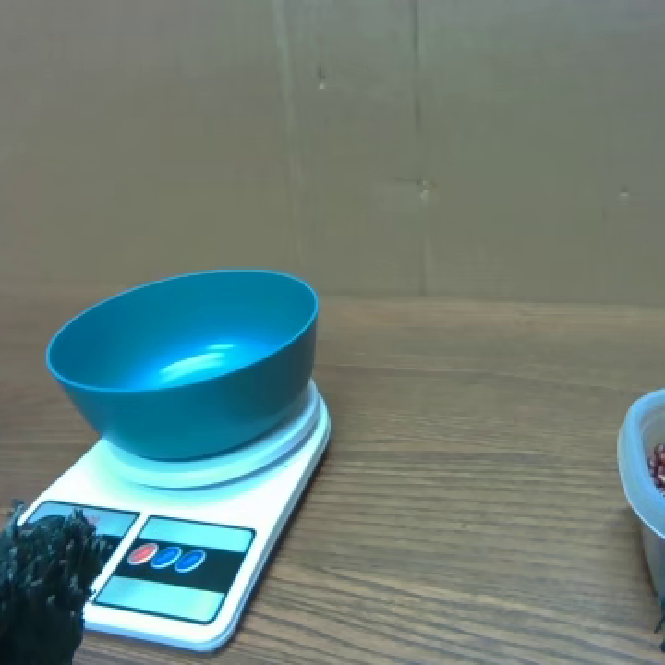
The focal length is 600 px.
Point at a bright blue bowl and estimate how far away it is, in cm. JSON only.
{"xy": [180, 361], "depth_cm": 45.0}
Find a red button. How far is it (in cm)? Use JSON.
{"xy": [146, 551], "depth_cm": 31.8}
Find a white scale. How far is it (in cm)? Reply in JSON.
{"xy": [196, 516], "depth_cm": 33.6}
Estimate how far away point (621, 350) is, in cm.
51.7
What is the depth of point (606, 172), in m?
0.549
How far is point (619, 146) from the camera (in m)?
0.537
